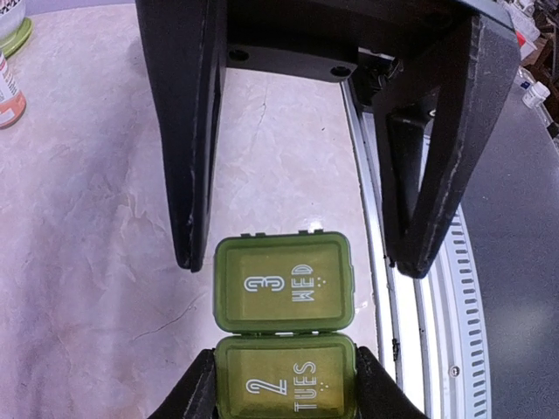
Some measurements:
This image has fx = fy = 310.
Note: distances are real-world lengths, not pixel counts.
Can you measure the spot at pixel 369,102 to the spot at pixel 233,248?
Somewhere around 32.6 cm.
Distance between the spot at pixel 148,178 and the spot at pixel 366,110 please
It's about 26.0 cm.
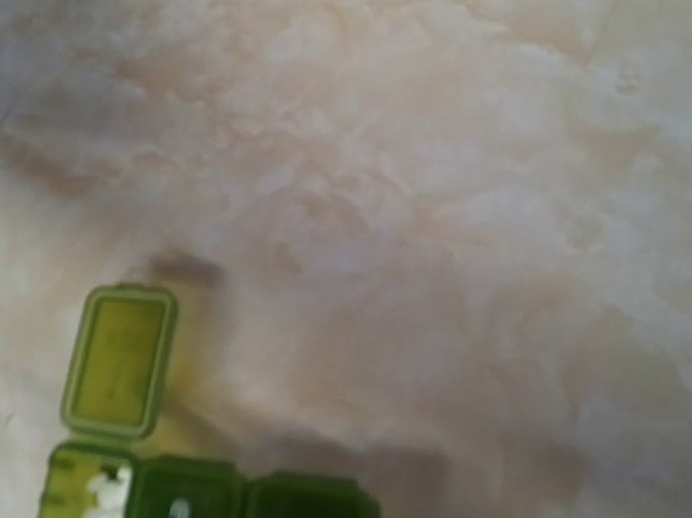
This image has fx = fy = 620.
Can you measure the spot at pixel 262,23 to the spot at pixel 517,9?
Somewhere around 9.2 cm.
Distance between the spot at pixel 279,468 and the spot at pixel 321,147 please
It's about 9.7 cm.
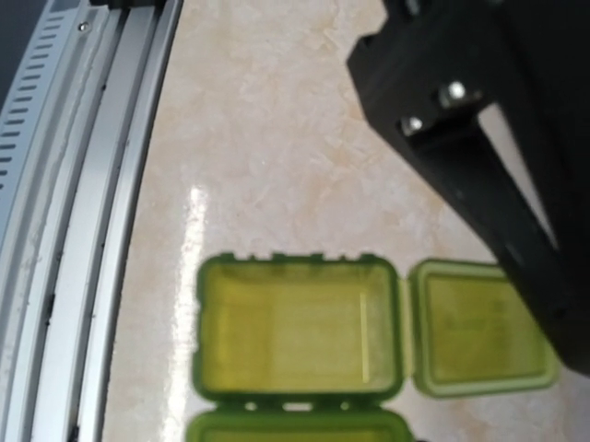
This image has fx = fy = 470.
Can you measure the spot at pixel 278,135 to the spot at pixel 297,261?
Somewhere around 22.5 cm.
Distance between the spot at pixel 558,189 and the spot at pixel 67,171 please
It's about 30.6 cm.
